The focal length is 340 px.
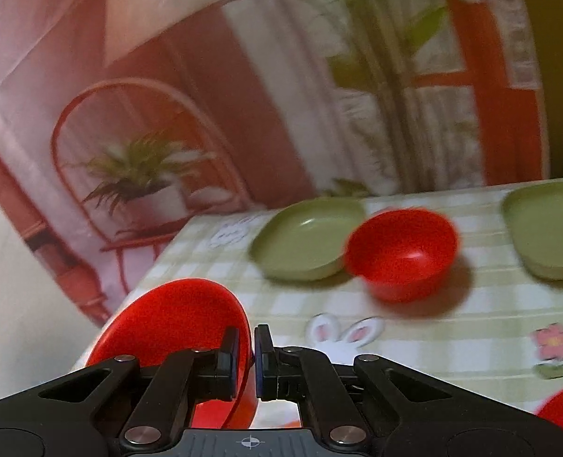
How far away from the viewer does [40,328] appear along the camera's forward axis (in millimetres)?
1005

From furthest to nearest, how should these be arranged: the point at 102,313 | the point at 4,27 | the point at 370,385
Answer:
1. the point at 102,313
2. the point at 4,27
3. the point at 370,385

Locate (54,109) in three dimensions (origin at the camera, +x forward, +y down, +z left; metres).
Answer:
(0.560, -0.248, 0.442)

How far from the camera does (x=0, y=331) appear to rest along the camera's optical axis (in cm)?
89.8

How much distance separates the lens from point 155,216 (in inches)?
28.80

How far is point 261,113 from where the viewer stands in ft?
1.731

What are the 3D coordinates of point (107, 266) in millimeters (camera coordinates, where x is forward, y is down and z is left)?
(857, 99, 467)

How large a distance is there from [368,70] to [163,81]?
0.316m

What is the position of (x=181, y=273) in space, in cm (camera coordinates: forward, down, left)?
(53.1, 7.0, 15.6)

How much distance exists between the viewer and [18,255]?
940mm

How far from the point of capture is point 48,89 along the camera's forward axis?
1.741 ft

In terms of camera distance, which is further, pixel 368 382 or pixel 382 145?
pixel 382 145

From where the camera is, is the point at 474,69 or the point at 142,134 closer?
the point at 474,69

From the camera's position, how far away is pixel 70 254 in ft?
2.746

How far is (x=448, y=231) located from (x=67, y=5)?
0.652m

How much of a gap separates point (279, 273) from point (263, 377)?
1.045 ft

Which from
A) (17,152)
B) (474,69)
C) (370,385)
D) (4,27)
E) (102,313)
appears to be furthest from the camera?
(102,313)

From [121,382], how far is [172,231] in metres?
0.719

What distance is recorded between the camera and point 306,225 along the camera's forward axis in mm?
499

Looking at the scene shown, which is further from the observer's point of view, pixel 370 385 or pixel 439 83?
pixel 439 83

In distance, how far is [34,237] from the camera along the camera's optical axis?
2.668 ft

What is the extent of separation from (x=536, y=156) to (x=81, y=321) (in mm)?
1403

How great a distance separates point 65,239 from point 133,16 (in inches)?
24.71
